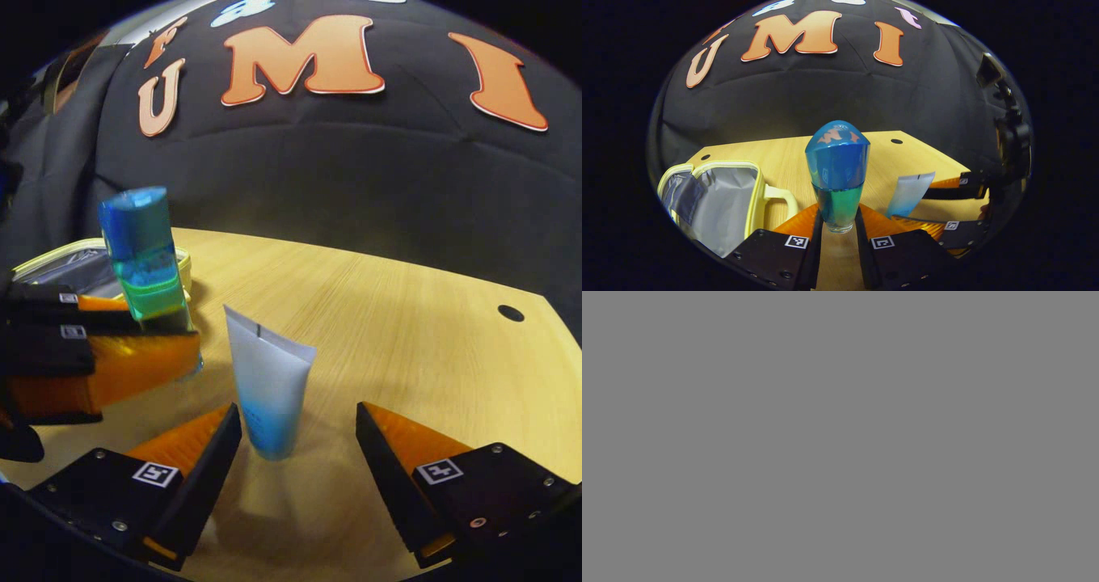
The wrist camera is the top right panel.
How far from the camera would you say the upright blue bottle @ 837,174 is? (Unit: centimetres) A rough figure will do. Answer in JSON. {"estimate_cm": 7}
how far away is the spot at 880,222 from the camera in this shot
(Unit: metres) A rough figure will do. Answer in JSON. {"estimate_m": 0.09}
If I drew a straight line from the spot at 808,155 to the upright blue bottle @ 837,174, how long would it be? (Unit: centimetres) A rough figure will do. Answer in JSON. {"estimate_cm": 2}
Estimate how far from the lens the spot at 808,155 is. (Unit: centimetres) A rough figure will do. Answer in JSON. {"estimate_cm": 8}
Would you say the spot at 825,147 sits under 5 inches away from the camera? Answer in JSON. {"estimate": true}
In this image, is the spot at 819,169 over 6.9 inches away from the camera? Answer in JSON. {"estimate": false}
